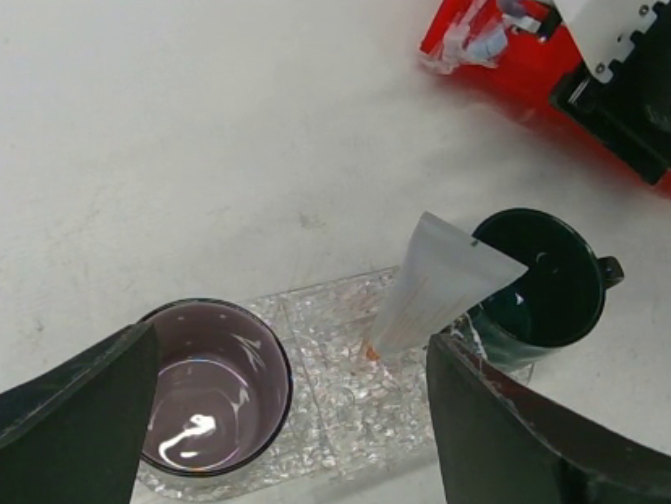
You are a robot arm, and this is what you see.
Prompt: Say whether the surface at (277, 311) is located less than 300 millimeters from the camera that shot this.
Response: no

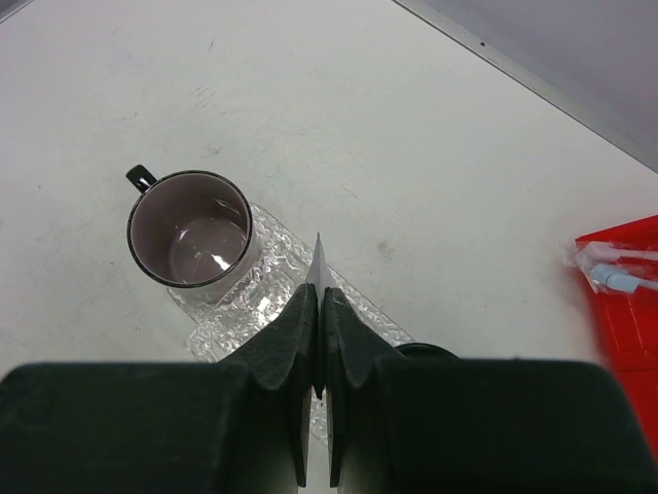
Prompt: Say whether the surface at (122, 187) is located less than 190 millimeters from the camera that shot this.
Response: no

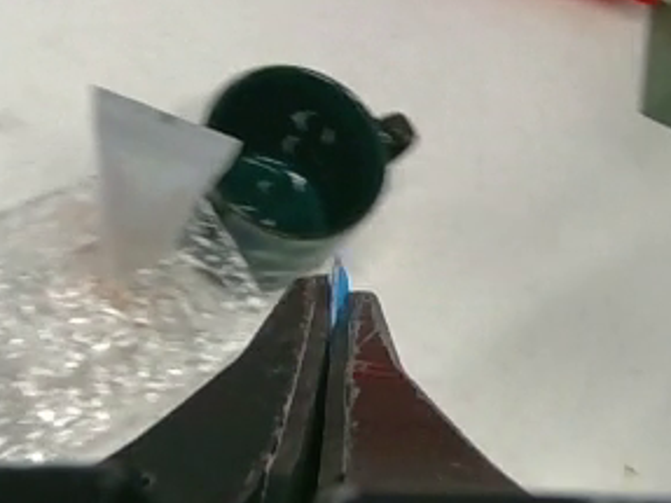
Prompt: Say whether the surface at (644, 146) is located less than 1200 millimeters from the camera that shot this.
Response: yes

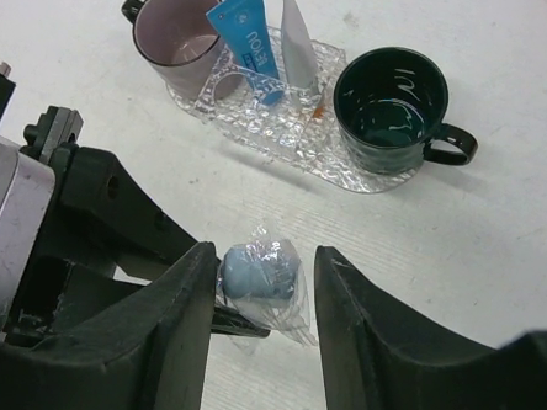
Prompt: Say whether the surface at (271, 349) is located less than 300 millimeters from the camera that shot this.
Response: no

